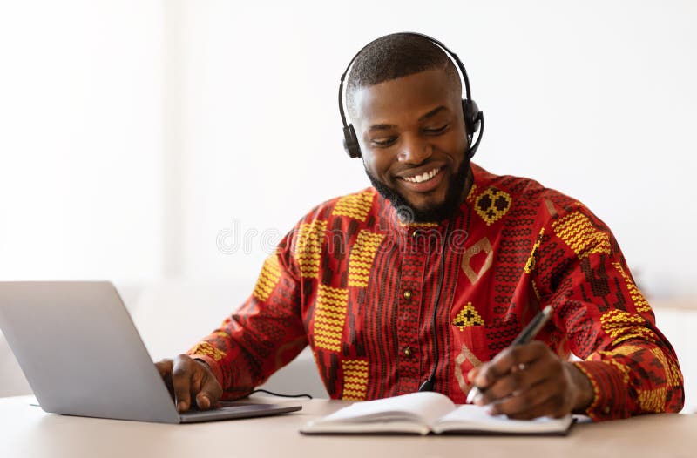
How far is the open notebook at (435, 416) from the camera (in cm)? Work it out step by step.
Opposite edges: (312, 421), (572, 419)
Physical size ~ 27.2 cm
Size in pixels = sqrt((572 - 312)**2 + (421 - 419)**2) = 260 px
Focal length ~ 1580 px
Distance from the camera = focal length * physical size / size in pixels = 1580 * 27.2 / 260 = 165.3 cm
